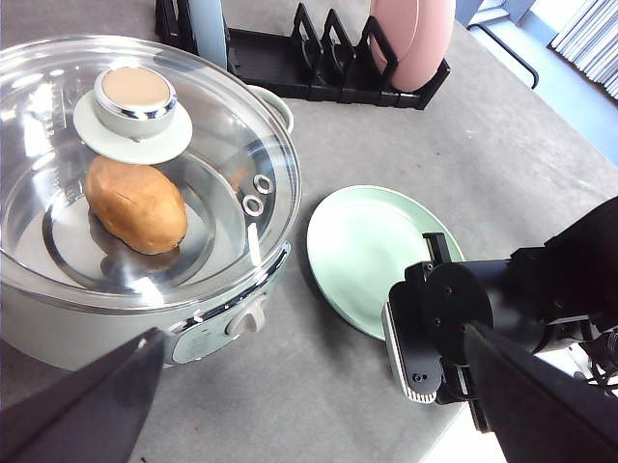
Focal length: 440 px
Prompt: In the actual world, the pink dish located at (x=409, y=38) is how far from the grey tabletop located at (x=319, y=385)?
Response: approx. 463 mm

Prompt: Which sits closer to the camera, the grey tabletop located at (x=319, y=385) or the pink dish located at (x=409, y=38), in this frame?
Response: the grey tabletop

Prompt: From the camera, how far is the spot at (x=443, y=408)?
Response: approx. 441 mm

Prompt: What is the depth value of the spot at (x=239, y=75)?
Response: approx. 581 mm

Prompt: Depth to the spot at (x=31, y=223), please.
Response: approx. 353 mm

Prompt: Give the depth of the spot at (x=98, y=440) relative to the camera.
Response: approx. 91 mm

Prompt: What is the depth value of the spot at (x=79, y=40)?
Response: approx. 338 mm

